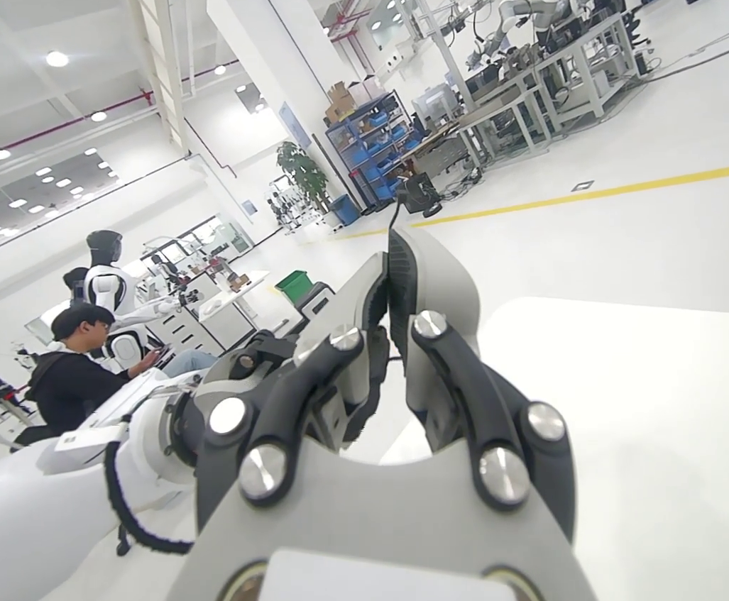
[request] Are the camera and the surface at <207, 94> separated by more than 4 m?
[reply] Yes.
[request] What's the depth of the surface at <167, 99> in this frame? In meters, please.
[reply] 5.54
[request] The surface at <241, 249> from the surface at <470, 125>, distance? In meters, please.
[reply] 4.74
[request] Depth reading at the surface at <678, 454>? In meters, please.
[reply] 0.27
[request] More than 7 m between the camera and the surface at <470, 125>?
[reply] No.
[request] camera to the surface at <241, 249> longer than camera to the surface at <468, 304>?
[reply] Yes.
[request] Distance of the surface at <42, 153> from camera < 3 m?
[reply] No.
